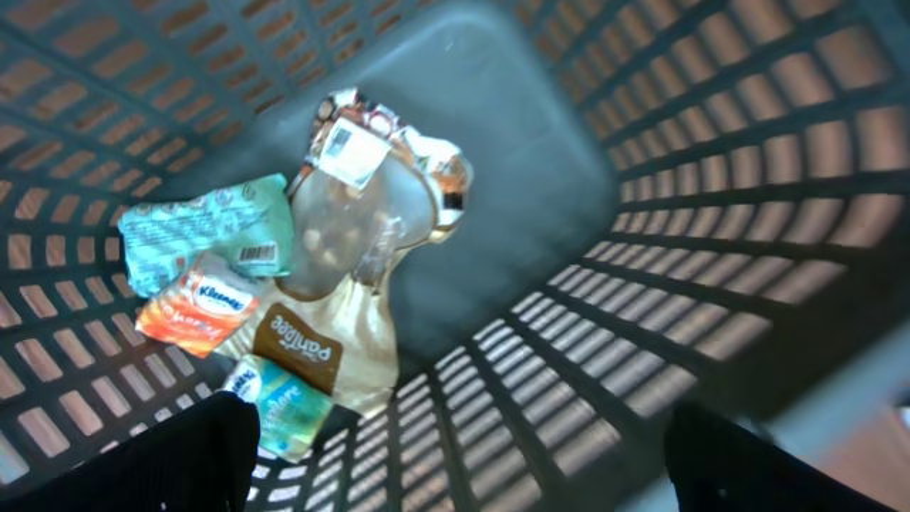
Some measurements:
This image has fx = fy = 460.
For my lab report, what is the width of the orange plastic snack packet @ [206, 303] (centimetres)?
Probably around 7 cm.

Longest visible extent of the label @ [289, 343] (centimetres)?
Looks like 7 cm.

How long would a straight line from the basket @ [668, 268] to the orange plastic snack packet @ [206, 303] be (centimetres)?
approx 29 cm

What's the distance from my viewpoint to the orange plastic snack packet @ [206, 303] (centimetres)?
Depth: 31 cm.

